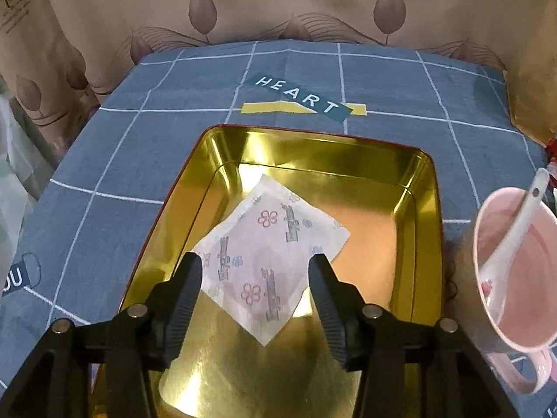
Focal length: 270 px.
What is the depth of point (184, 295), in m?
0.090
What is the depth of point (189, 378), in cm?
14.5
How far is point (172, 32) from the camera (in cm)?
38.7
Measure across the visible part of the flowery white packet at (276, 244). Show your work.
Actual span ≈ 9.7 cm
Opposite edges: (220, 307), (311, 205)
Span in the image = √((311 - 220)² + (307 - 205)²) = 137 px
